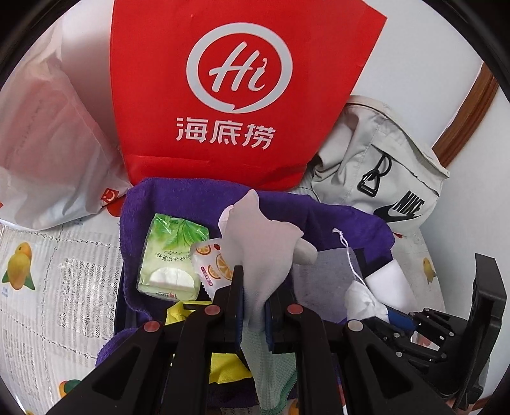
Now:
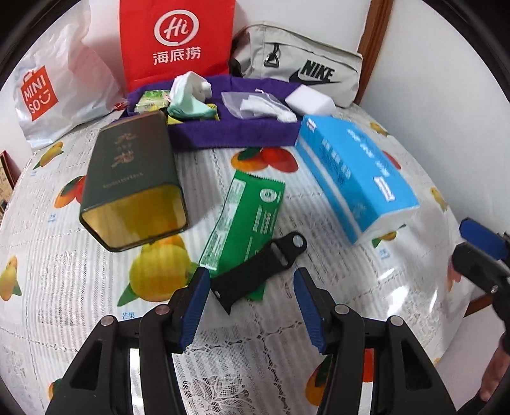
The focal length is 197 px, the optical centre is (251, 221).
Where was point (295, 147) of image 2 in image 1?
hidden
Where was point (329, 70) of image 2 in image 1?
[420, 203]
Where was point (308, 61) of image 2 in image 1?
[408, 193]
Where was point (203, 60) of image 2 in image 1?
[272, 154]
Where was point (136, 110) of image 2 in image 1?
[141, 292]
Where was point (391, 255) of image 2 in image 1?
out of view
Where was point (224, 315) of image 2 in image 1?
out of view
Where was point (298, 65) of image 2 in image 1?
[396, 199]
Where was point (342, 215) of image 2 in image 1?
out of view
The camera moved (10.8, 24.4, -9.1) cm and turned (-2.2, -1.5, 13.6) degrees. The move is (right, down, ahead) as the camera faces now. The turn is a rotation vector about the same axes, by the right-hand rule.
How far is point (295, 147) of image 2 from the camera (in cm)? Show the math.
Same point in image 1: hidden, so can't triangulate
Estimated depth ≈ 25.2 cm
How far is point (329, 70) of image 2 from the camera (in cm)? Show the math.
Same point in image 1: (420, 203)
Lens distortion: too large to triangulate
Estimated depth ≈ 33.5 cm
